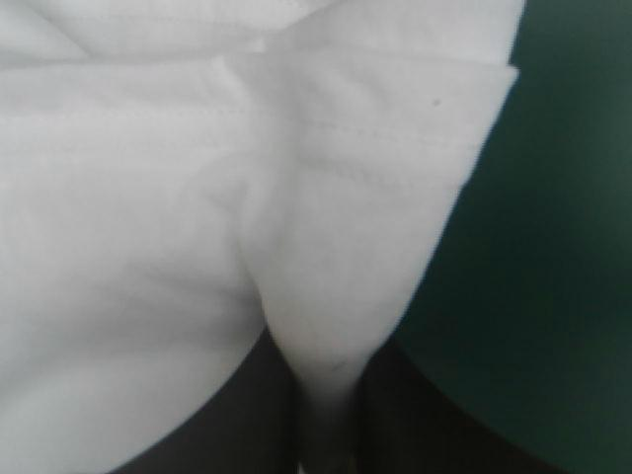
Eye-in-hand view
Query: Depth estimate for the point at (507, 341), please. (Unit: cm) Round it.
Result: The camera is 12 cm from the point at (507, 341).
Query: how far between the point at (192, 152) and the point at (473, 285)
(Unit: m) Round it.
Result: That's roughly 0.08 m.
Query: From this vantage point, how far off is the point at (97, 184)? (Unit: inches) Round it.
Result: About 5 in from the camera.
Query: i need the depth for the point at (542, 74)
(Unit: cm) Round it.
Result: The camera is 10 cm from the point at (542, 74).
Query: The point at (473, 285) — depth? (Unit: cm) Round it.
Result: Around 12 cm.
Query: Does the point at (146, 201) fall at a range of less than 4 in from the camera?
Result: no
